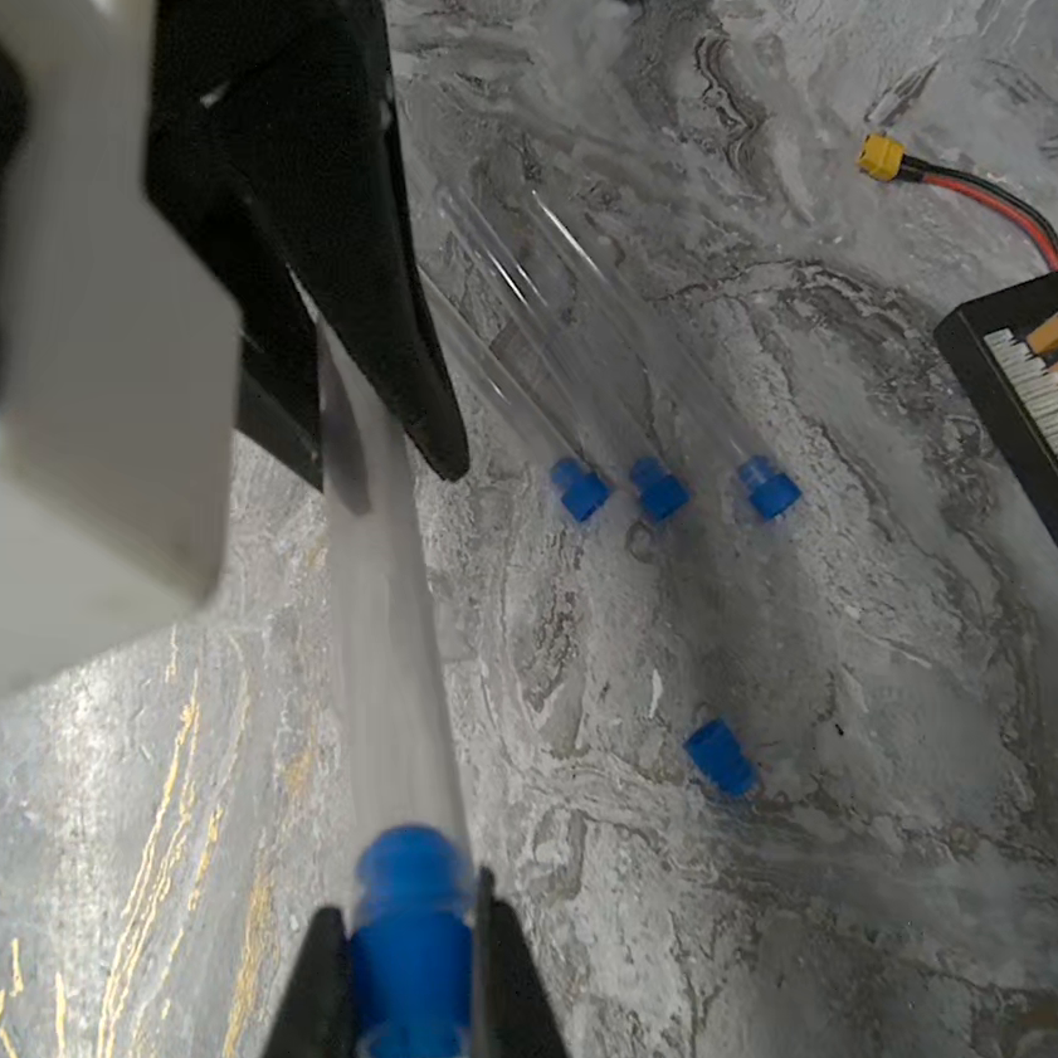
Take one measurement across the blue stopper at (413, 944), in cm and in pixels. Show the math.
True span ≈ 1.2 cm
Edges: (351, 944), (472, 944)
Apparent span = 472 − 351 = 121 px
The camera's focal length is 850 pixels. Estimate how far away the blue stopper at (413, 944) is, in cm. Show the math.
Depth = focal length × true span ÷ apparent span = 850 × 1.2 ÷ 121 = 8.4 cm
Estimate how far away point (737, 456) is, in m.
0.326
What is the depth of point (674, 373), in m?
0.337
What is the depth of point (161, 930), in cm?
26.5
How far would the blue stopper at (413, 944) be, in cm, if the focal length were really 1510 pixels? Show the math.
Depth = focal length × true span ÷ apparent span = 1510 × 1.2 ÷ 121 = 15.0 cm
